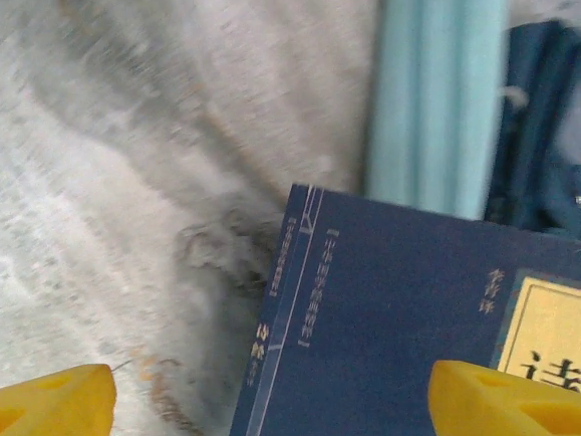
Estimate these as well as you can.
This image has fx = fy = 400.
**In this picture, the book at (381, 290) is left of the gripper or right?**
Right.

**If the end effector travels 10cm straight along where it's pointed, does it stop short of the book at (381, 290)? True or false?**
False.

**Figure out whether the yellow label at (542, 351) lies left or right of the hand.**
Right.

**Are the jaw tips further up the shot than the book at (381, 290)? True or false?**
False.

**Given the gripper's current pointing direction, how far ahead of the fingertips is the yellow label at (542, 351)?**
1.3in.

